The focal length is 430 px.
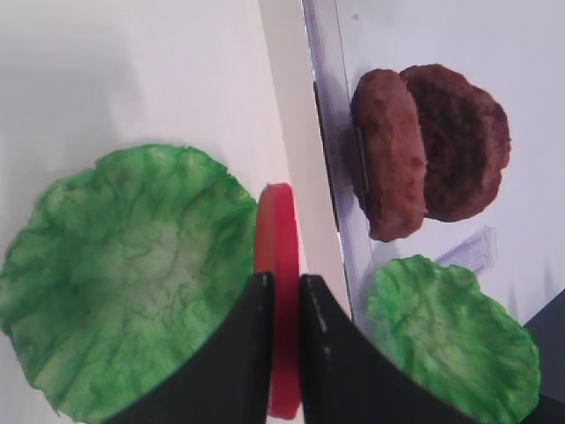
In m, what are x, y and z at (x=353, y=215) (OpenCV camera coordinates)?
(0.044, 0.015, 0.272)

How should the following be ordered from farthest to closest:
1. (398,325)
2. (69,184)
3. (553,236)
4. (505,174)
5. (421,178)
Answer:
(553,236) > (505,174) > (398,325) > (421,178) > (69,184)

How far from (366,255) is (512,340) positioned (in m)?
0.090

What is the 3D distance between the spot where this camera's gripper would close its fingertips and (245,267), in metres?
0.098

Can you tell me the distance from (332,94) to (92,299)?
0.154 meters

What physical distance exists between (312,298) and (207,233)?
4.33 inches

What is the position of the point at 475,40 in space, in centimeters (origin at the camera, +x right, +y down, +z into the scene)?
(15.5, -12.3, 35.3)

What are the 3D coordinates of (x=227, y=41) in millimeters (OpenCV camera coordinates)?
(-28, -76, 220)

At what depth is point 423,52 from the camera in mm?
317

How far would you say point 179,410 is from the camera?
6.0 centimetres

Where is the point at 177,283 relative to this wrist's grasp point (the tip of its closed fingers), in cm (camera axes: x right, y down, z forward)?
(-4.9, 1.3, 7.4)

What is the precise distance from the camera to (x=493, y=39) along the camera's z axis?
370 mm

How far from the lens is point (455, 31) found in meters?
0.337

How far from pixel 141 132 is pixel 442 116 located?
0.498 ft

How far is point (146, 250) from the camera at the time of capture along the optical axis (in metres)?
0.186

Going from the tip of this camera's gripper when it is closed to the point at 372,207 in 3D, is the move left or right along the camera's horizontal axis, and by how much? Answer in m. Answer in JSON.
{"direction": "right", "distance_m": 0.048}

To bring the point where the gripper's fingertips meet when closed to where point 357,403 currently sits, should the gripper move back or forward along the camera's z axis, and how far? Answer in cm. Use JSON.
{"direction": "back", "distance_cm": 5.9}

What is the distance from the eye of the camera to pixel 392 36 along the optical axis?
0.297 m

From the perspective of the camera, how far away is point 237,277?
0.701 ft

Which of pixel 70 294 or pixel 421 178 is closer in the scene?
pixel 70 294

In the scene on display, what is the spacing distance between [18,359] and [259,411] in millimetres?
130

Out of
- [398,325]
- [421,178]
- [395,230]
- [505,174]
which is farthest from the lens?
[505,174]

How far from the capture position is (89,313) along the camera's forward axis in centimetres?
17.5

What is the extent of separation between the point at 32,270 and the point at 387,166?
150 millimetres

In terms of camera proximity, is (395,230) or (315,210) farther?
(315,210)

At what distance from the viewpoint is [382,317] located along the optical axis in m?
0.288
